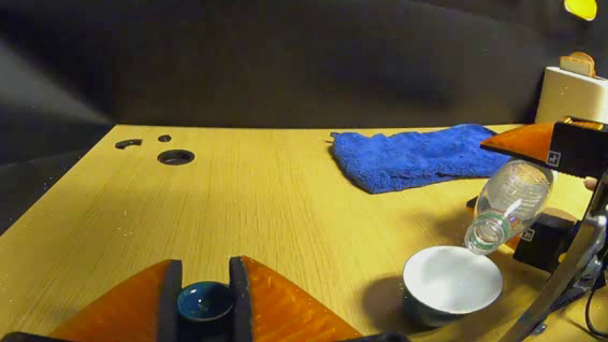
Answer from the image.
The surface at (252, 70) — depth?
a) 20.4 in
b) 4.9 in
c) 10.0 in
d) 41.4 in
a) 20.4 in
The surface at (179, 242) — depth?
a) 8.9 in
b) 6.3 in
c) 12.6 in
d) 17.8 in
c) 12.6 in
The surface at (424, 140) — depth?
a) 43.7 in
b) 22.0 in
b) 22.0 in
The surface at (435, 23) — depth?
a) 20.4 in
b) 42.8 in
a) 20.4 in
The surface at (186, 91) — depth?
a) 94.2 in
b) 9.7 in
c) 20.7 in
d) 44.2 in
c) 20.7 in
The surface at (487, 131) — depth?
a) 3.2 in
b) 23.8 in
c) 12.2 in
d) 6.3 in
b) 23.8 in
